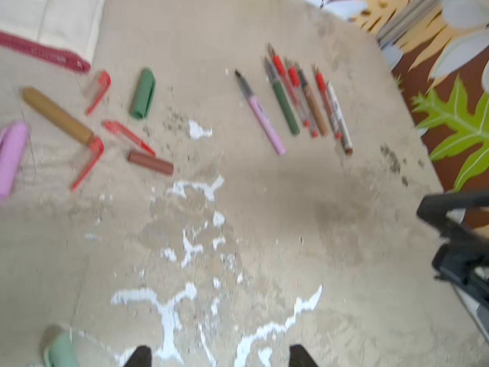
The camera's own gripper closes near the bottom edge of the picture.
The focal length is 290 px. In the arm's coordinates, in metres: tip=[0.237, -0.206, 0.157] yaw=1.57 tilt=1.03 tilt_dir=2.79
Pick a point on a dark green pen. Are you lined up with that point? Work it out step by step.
Dark green pen: at (274, 79)
Where the gripper would land if lowered vertically: (123, 359)
Offset right in the image ≈ 0.162 m
Offset up in the image ≈ 0.336 m
Image right, in the arm's axes = (cos(yaw), sin(yaw)) = (cos(1.57), sin(1.57)) = (0.001, 1.000)
Image up, in the arm's axes = (-sin(yaw), cos(yaw)) = (-1.000, 0.001)
Move = offset right × image right + offset up × image up = 0.162 × (0.001, 1.000) + 0.336 × (-1.000, 0.001) = (-0.336, 0.162) m
Target = tip + move = (0.237, -0.206) + (-0.336, 0.162) = (-0.099, -0.044) m
Length of the move = √((-0.336)² + 0.162²) = 0.373 m
Lined up (within 0.02 m)? 0.373 ≥ 0.02, so no
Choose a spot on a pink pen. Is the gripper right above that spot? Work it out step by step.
Pink pen: at (262, 118)
Where the gripper would land if lowered vertically: (123, 359)
Offset right in the image ≈ 0.136 m
Offset up in the image ≈ 0.257 m
Image right, in the arm's axes = (cos(yaw), sin(yaw)) = (cos(1.57), sin(1.57)) = (0.001, 1.000)
Image up, in the arm's axes = (-sin(yaw), cos(yaw)) = (-1.000, 0.001)
Move = offset right × image right + offset up × image up = 0.136 × (0.001, 1.000) + 0.257 × (-1.000, 0.001) = (-0.257, 0.136) m
Target = tip + move = (0.237, -0.206) + (-0.257, 0.136) = (-0.020, -0.070) m
Length of the move = √((-0.257)² + 0.136²) = 0.291 m
Lined up (within 0.02 m)? 0.291 ≥ 0.02, so no
